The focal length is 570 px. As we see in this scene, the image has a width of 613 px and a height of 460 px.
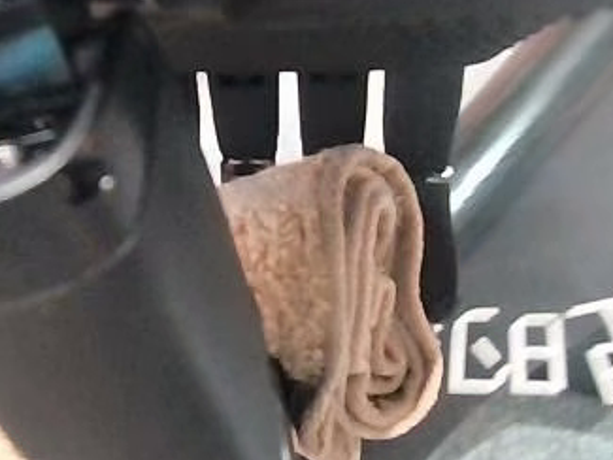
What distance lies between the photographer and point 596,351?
0.150m

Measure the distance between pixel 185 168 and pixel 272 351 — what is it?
0.135 feet

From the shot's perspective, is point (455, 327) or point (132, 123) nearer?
point (132, 123)

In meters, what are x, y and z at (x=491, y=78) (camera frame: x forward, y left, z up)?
(0.203, -0.065, 0.054)

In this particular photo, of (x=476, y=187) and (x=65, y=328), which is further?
(x=476, y=187)

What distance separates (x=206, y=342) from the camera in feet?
0.218

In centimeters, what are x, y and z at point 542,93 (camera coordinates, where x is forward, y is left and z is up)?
(19.5, -7.9, 4.6)

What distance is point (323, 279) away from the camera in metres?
0.091

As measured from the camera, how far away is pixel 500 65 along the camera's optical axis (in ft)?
0.668

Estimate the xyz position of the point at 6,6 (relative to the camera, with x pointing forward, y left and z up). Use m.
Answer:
(0.048, 0.026, 0.020)

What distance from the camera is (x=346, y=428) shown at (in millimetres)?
100

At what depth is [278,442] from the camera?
0.281ft

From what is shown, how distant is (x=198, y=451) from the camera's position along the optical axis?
0.239ft

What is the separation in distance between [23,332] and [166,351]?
0.015m

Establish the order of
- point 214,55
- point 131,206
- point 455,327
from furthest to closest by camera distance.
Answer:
point 455,327, point 214,55, point 131,206

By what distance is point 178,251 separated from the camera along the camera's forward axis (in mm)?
60

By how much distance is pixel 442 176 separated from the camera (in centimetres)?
12.0

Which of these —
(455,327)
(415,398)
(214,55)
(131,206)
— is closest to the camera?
(131,206)

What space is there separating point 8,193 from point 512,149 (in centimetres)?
17.3

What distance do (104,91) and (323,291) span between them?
0.165ft

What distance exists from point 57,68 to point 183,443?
1.84 inches
